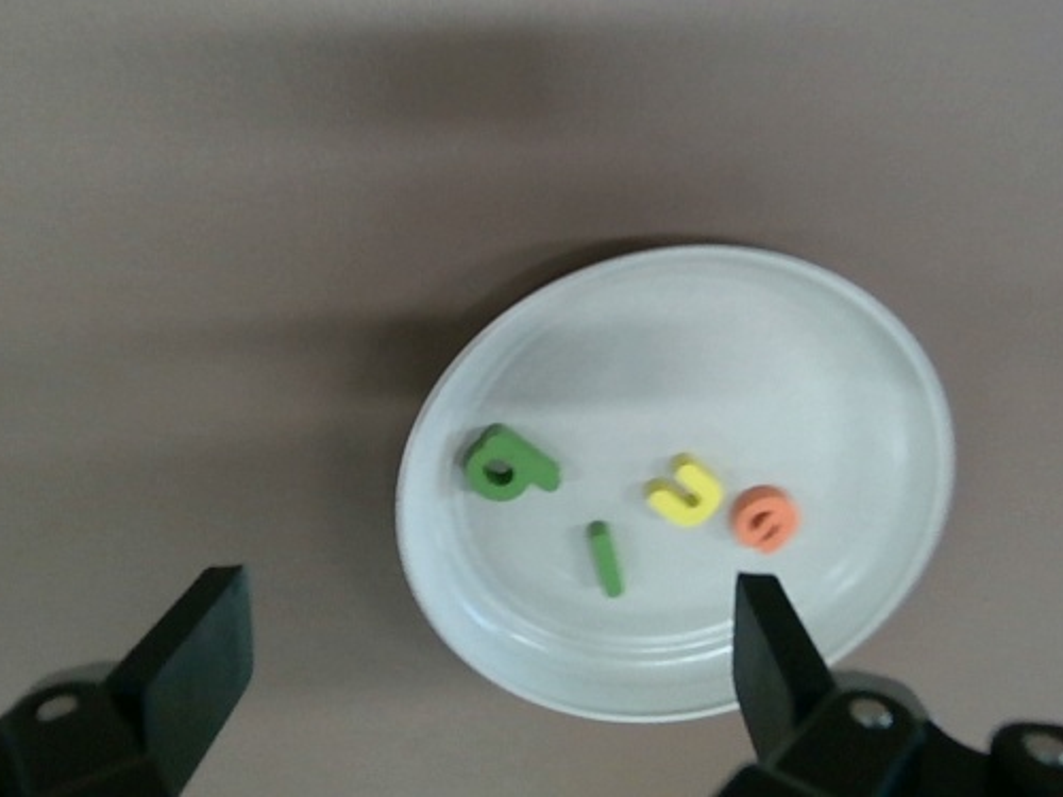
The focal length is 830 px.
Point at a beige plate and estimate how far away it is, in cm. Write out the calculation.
Location: (870, 413)
Edge pixels: (418, 599), (930, 364)
Size in the image = √((930 - 418)² + (599 - 364)²) = 563 px
True size ≈ 19.8 cm
Depth = focal length × true size / size in the image = 830 × 19.8 / 563 = 29.2 cm
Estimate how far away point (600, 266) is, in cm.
25.7
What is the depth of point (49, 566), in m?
0.313
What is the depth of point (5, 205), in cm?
26.5
